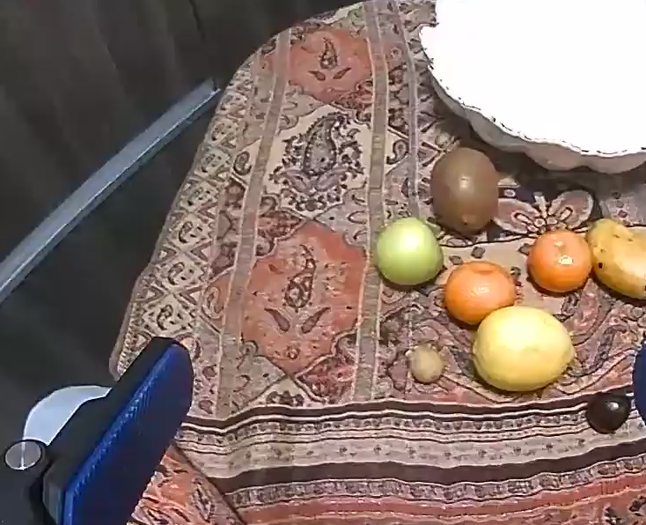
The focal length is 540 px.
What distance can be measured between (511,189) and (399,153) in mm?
105

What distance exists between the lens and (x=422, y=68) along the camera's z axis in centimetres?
53.1

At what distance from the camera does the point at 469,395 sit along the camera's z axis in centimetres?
33.7

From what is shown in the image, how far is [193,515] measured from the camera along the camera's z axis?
0.943 feet

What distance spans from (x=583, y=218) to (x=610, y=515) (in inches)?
9.35

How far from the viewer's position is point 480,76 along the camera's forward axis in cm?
44.3

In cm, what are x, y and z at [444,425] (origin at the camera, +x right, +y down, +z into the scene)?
(7.4, 10.5, 32.9)

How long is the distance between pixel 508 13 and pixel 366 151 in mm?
228

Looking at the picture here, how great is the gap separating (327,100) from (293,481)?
358 millimetres

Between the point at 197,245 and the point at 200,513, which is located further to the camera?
the point at 197,245

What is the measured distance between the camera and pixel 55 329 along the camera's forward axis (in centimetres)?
63.6

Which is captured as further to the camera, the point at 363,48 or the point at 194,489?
the point at 363,48

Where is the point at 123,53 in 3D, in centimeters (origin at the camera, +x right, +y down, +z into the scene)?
(-22.5, -21.7, 53.2)

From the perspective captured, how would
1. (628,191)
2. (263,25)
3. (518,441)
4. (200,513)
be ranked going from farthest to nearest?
(263,25)
(628,191)
(518,441)
(200,513)

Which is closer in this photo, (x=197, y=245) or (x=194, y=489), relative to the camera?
(x=194, y=489)

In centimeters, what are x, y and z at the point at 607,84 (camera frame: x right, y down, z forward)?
(28.4, -17.6, 46.9)

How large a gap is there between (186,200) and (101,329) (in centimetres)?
32.8

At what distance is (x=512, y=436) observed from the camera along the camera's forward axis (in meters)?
0.315

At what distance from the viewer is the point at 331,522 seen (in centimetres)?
30.6

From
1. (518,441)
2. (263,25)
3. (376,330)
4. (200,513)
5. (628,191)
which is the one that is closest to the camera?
(200,513)

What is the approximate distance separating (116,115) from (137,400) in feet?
1.815

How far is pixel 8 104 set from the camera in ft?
1.486

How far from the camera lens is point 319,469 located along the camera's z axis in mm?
326
